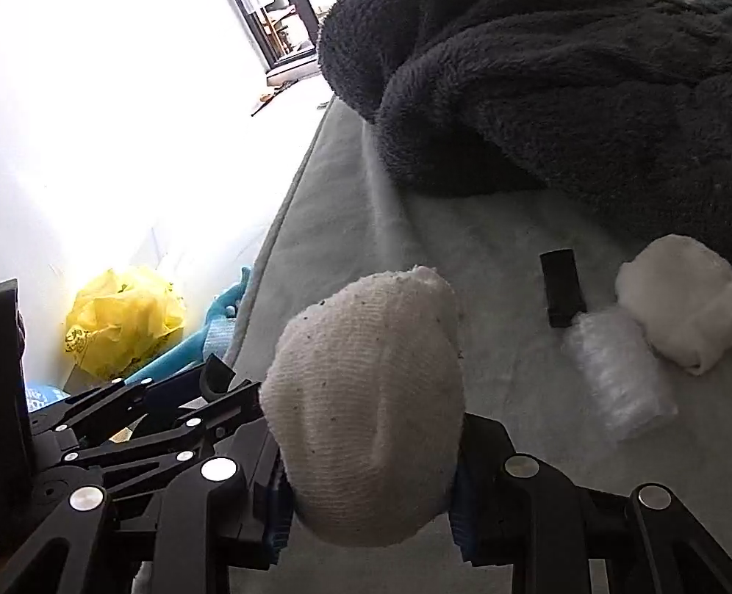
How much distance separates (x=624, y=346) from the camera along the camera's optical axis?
18.0 centimetres

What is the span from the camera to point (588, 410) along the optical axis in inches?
7.57

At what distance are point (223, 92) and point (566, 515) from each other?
82.79 inches

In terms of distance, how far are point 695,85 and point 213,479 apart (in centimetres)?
31.7

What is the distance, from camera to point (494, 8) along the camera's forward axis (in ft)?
0.890

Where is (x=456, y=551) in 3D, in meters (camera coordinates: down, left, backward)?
(0.109, -0.037, -0.167)

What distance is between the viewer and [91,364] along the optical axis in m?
0.968

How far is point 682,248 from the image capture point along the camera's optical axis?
19.3 centimetres

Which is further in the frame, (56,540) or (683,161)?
(683,161)

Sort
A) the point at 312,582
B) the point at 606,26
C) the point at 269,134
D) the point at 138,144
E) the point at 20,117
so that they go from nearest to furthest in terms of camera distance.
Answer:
the point at 312,582
the point at 606,26
the point at 20,117
the point at 138,144
the point at 269,134

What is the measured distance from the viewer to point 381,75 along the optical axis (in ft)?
1.111

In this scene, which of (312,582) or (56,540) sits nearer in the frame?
(56,540)

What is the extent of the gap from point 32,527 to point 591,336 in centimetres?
24.8

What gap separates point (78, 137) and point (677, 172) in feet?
4.620

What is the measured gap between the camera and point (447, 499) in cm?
8.2

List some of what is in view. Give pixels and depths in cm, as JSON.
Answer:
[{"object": "white sock ball", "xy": [683, 310], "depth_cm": 17.9}, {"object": "white rolled sock", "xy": [366, 410], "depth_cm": 7.6}, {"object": "yellow plastic bag", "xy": [123, 322], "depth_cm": 98.8}, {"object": "bubble-wrap roll", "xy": [616, 372], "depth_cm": 17.6}]

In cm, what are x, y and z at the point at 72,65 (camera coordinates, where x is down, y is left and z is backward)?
(-69.2, 91.1, -103.6)

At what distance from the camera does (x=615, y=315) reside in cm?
19.4
